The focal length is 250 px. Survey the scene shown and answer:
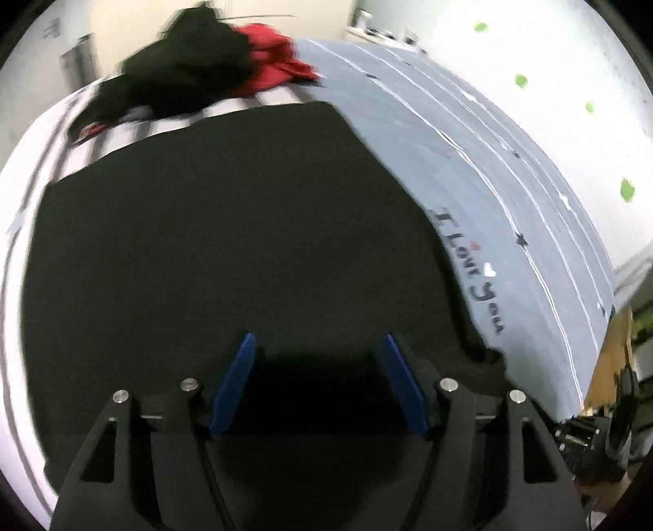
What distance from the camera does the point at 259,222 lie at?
236 mm

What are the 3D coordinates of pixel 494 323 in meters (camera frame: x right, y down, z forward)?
(0.206, 0.065, 0.250)

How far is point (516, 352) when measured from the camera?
0.238 m

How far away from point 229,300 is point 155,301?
7.0cm

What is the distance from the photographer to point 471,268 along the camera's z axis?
0.927 ft

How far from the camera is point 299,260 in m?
0.225

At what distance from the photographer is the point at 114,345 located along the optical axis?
15.4 cm

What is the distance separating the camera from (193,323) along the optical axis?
18.1 cm

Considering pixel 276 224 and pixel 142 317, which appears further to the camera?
pixel 276 224

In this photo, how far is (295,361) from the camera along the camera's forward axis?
0.181 meters

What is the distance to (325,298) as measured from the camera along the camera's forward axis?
0.697ft

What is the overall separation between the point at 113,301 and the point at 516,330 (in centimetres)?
45.8

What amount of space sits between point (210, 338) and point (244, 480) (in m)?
0.115

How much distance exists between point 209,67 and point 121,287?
0.326 metres

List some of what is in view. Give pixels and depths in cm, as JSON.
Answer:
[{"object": "black garment", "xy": [229, 244], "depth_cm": 21.9}]

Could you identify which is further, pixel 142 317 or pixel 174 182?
pixel 174 182

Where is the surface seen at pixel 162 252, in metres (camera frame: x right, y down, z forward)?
(-0.152, -0.016, 0.201)

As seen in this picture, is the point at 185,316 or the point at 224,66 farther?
the point at 224,66
